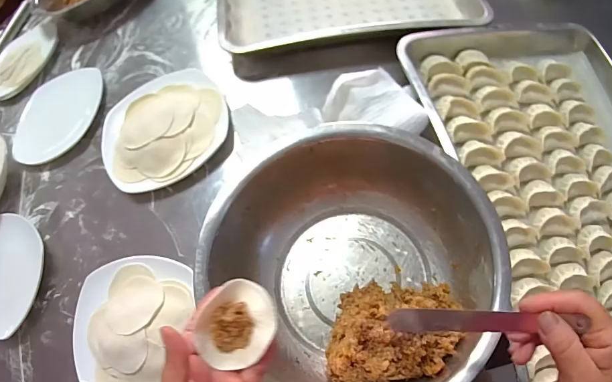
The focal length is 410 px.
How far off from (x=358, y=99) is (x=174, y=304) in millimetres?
310

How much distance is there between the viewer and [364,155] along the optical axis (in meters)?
0.424

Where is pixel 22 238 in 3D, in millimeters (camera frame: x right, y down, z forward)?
(-392, 44, 469)

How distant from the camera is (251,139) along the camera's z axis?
499mm

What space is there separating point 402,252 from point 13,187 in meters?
0.580

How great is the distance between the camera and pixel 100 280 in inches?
17.36

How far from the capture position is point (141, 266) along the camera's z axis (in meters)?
0.447

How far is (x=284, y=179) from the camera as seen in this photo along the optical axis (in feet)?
1.388

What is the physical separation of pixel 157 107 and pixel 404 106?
310 mm

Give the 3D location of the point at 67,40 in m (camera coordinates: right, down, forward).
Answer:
(-0.441, -0.315, 0.655)

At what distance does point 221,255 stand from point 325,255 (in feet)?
0.382

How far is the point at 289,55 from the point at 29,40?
0.537 m

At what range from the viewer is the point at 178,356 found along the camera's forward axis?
245 millimetres

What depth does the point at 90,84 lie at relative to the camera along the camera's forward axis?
0.563 metres

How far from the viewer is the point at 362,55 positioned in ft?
1.775

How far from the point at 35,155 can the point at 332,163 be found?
1.500ft

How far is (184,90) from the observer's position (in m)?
0.539

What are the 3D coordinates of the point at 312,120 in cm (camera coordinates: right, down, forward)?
(0.9, -8.8, 49.9)
